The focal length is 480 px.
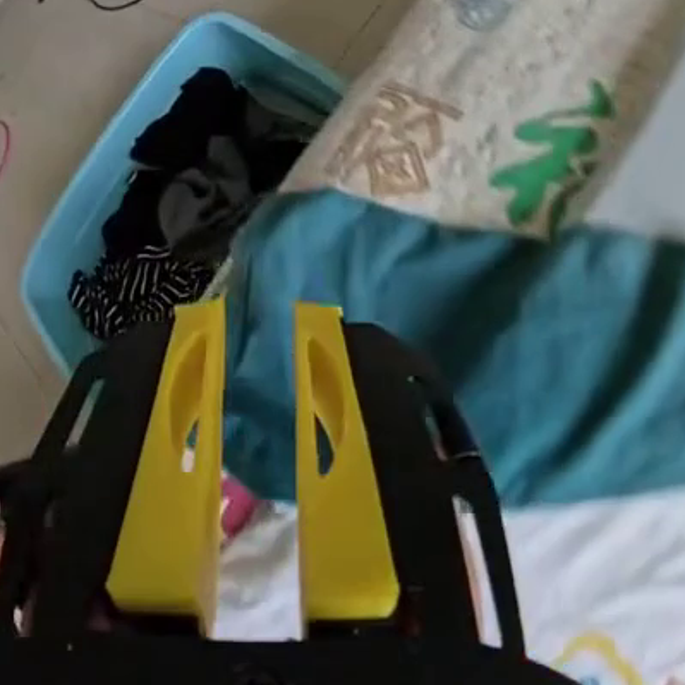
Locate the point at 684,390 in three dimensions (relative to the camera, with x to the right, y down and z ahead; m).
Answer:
(0.178, 0.026, 0.219)

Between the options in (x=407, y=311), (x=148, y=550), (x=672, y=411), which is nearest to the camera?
(x=148, y=550)

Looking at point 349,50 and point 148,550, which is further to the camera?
point 349,50

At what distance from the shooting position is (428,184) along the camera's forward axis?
287 mm

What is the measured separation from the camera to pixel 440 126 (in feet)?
0.944

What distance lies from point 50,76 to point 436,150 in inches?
56.15

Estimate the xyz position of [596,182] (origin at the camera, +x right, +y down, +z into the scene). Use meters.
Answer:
(0.143, -0.086, 0.243)

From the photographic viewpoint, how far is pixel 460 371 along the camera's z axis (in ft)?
0.849

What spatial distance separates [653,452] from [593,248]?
0.110 m

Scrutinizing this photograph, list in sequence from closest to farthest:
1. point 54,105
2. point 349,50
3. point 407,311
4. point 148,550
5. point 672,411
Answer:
point 148,550
point 672,411
point 407,311
point 349,50
point 54,105

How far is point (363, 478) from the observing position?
7.7 centimetres

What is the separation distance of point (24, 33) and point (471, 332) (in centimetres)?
181.2

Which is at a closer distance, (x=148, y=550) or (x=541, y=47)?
(x=148, y=550)

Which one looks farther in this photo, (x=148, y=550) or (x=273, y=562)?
(x=273, y=562)

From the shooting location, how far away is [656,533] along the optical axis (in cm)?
22.0

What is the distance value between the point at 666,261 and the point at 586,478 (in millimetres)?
119

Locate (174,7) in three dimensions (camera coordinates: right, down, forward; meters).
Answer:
(-0.399, -0.847, 0.996)

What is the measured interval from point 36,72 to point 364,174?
1.476 m

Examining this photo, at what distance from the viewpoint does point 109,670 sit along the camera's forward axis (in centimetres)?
4.4

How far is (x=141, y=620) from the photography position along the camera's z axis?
0.058m

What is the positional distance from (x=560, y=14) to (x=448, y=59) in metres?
0.083

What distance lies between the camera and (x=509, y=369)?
249mm

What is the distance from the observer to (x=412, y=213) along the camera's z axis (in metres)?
0.288
